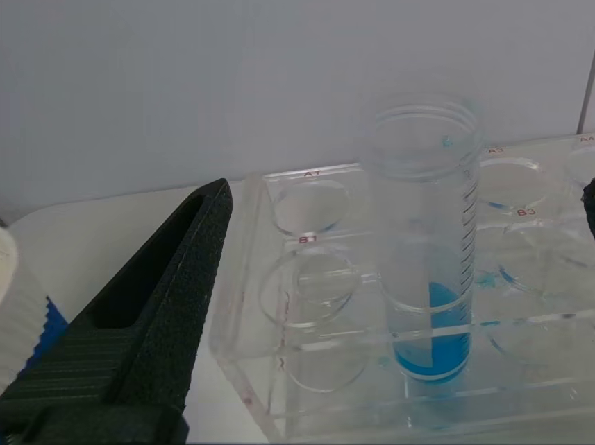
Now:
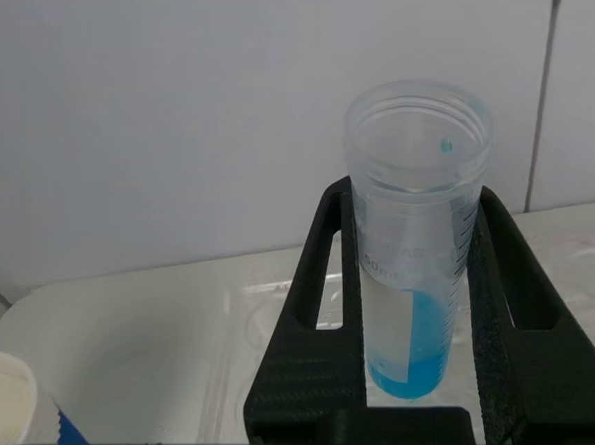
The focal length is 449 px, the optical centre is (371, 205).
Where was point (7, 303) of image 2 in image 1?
[3, 224]
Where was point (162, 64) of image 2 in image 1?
out of view
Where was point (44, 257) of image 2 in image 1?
[40, 176]
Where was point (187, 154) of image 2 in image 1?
[199, 48]
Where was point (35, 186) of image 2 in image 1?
[29, 85]
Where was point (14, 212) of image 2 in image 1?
[7, 118]
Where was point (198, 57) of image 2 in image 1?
out of view
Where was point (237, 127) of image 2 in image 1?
[256, 14]
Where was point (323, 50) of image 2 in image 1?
out of view
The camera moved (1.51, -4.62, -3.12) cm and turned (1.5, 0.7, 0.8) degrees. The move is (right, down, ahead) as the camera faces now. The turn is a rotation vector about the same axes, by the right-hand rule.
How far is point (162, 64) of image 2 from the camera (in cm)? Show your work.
Match in image 1: out of view, so can't triangulate
Depth by eye ~ 23.9 cm
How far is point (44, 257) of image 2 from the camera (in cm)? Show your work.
Match in image 1: (40, 176)
Lens distortion: small
Without the rotation = (40, 176) rotated by (-1.5, -0.7, -0.8) degrees = (32, 192)
Shift in y = 192 - 257 = -65 px
Pixels from centre = 192 - 205 = -13 px
Depth = (focal length * move down - pixels from centre * move ahead) / shift = (449 * (-4.62) - (-13) * (-3.12)) / (-65) = (-2074.38 - 40.56) / (-65) = -2114.94 / (-65) = 32.5 cm
